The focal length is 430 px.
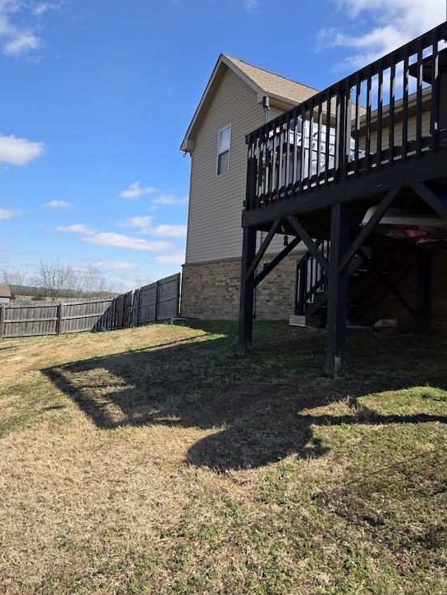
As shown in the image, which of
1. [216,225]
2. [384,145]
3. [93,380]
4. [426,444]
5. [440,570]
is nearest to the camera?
[440,570]

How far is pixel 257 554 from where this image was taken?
2.71 meters

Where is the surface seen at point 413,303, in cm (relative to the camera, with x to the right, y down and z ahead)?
(384, 12, 871)

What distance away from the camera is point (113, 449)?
4.46 meters

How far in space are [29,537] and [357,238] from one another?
178 inches

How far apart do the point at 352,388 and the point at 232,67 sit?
12.6m

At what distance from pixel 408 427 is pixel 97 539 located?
2.89 m

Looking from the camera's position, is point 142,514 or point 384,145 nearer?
point 142,514

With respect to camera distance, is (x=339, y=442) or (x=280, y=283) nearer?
(x=339, y=442)

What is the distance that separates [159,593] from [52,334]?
17.2 meters

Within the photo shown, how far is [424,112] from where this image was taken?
9.43 m

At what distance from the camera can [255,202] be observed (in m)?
7.58

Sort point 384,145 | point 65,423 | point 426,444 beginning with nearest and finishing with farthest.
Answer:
point 426,444
point 65,423
point 384,145

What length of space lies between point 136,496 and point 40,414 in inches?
120

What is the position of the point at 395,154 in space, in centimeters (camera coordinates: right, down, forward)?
(202, -168, 503)

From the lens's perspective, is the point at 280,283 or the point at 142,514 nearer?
the point at 142,514

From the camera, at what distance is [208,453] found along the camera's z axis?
4055 mm

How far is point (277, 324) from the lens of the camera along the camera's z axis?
10.8 metres

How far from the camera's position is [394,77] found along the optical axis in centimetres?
493

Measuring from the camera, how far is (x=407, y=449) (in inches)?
145

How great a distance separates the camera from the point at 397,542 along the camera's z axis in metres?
2.65

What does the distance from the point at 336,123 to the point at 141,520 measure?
17.2ft

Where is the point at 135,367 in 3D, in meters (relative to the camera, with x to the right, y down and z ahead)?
(-1.60, 1.28, 7.83)
